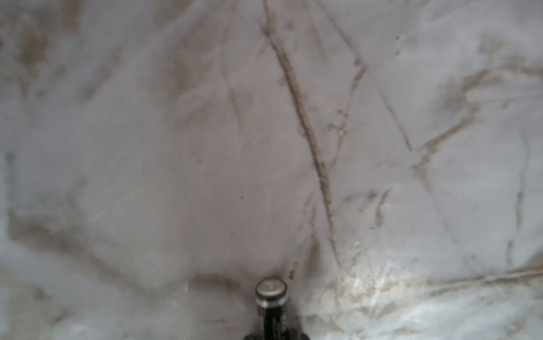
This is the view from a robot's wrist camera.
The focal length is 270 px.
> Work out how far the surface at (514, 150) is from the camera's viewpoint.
82 mm
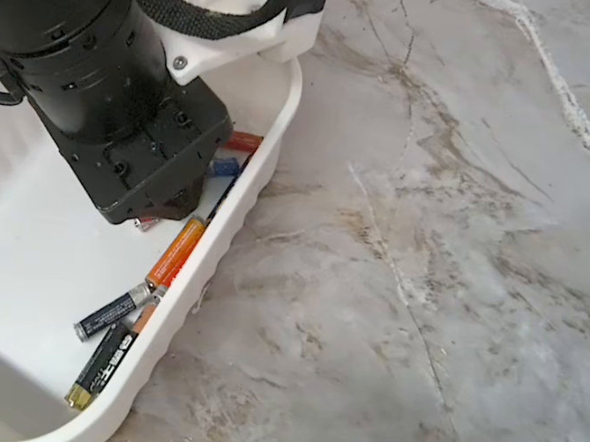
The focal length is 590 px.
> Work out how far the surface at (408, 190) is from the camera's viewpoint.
356 mm
